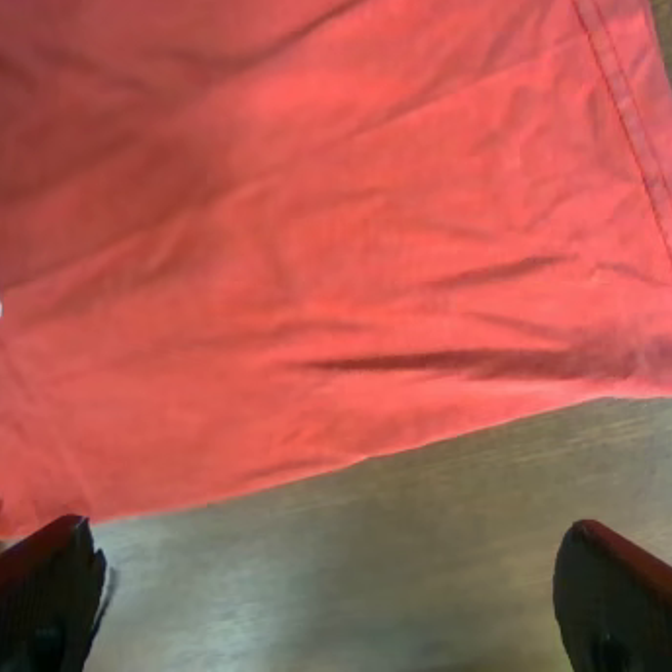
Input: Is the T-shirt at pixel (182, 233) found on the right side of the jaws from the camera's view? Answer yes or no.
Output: no
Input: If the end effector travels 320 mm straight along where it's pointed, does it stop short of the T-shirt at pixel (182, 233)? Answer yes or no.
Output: no
